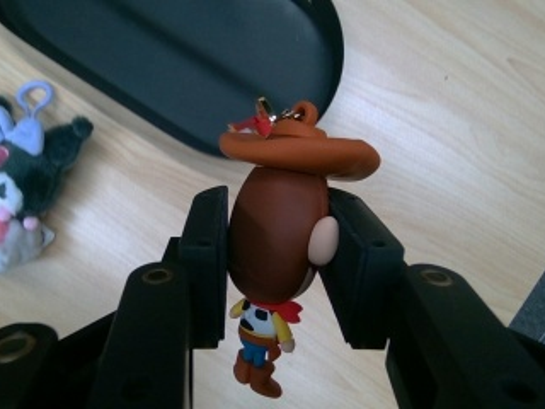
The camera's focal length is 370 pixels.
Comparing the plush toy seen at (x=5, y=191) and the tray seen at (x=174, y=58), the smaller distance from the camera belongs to the plush toy.
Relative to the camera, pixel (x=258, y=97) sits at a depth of 12 inches.
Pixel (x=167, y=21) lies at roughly 11 inches from the camera.
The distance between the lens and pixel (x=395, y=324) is 3 inches.
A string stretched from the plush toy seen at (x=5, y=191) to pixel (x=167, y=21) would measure 7 inches.
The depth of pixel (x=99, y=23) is 11 inches.
